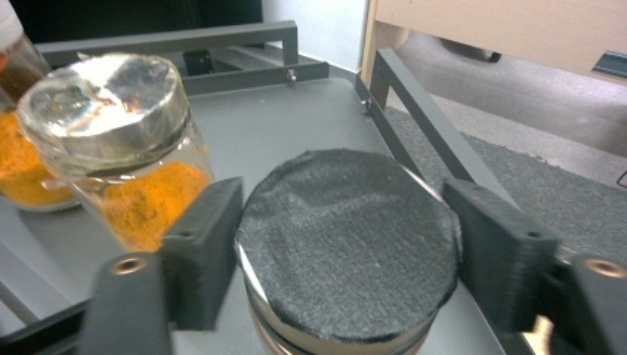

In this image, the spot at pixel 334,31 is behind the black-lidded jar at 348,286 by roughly 1.527 m.
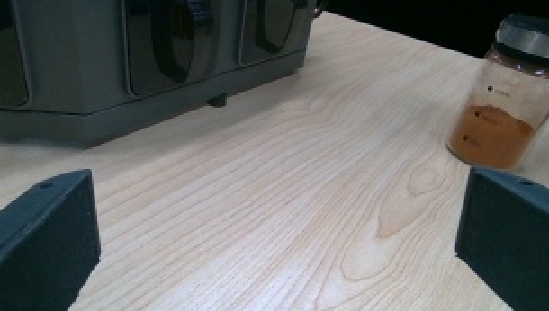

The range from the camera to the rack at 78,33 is 0.217 m.
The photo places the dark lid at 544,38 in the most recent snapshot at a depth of 0.279 m.
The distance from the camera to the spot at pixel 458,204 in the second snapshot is 0.287 m.
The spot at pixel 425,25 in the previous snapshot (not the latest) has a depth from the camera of 1.365 m.
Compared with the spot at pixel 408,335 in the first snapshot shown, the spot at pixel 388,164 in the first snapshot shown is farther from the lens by 0.027 m.
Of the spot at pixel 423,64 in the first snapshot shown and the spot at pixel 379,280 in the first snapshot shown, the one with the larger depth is the spot at pixel 423,64 in the first snapshot shown.
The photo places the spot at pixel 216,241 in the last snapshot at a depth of 0.217 m.
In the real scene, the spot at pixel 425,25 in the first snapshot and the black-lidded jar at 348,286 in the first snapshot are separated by 1.532 m, point to point.
